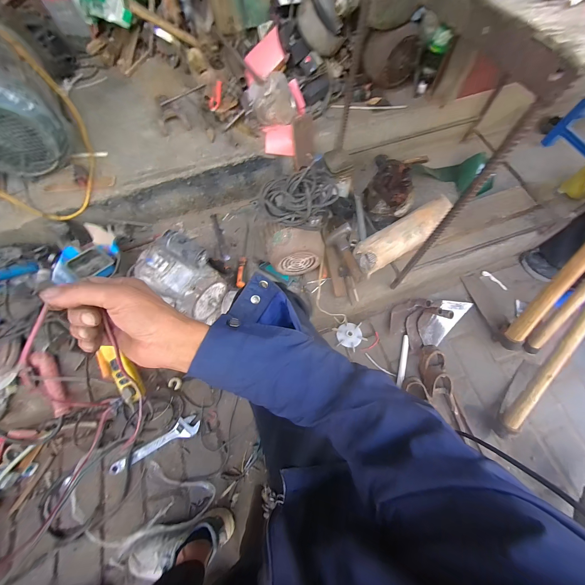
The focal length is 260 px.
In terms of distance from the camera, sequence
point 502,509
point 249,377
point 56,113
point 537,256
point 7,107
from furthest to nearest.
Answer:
1. point 537,256
2. point 56,113
3. point 7,107
4. point 249,377
5. point 502,509

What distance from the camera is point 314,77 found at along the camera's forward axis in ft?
2.920

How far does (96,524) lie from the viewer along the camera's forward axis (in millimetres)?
794

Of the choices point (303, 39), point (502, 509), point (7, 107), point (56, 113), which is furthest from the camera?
point (303, 39)

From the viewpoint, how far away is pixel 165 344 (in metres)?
0.260

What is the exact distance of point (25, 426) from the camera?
86.8 cm

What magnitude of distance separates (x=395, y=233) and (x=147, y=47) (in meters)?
1.324

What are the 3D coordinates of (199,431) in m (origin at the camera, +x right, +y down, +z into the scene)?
(-0.313, 0.470, 0.865)

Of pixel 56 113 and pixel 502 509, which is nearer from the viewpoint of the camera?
pixel 502 509

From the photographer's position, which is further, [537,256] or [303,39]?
[537,256]

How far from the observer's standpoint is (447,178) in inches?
40.43

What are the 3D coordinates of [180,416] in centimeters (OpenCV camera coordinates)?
(-38.8, 42.9, 88.8)

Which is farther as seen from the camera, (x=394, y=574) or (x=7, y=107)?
(x=7, y=107)

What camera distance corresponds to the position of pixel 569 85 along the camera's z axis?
30.2 centimetres

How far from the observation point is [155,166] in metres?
0.880

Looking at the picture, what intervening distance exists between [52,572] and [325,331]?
1.131m

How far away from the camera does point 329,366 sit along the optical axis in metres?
0.311

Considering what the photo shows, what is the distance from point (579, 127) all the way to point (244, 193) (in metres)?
1.388

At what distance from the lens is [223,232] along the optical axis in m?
0.952

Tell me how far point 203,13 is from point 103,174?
0.752 metres

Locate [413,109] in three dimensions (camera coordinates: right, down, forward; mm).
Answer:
(437, -662, 928)

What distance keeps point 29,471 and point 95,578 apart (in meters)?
0.407

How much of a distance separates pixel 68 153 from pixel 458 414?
59.61 inches
